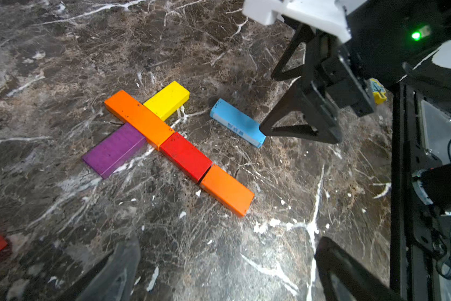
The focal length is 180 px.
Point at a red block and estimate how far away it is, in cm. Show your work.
Pixel: (177, 148)
Opposite edges: (167, 139), (205, 173)
Size in pixels = √((205 - 167)² + (173 - 139)²) = 51 px
True size ≈ 6.0 cm
Distance from the camera = focal length · true size / size in pixels = 180 · 6.0 / 51 = 21.2 cm
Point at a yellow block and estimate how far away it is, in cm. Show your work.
Pixel: (170, 98)
Opposite edges: (160, 91), (176, 109)
Size in pixels = √((176 - 160)² + (109 - 91)²) = 24 px
True size ≈ 3.3 cm
Distance from the camera = focal length · true size / size in pixels = 180 · 3.3 / 24 = 24.8 cm
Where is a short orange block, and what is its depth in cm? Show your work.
Pixel: (220, 184)
Opposite edges: (206, 174), (249, 207)
Size in pixels = √((249 - 206)² + (207 - 174)²) = 54 px
True size ≈ 6.1 cm
Distance from the camera = focal length · true size / size in pixels = 180 · 6.1 / 54 = 20.3 cm
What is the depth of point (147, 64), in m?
0.287
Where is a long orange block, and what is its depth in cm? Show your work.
Pixel: (123, 105)
Opposite edges: (112, 96), (165, 139)
Size in pixels = √((165 - 112)² + (139 - 96)²) = 68 px
True size ≈ 8.7 cm
Distance from the camera = focal length · true size / size in pixels = 180 · 8.7 / 68 = 23.0 cm
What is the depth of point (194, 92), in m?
0.286
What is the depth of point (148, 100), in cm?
24.0
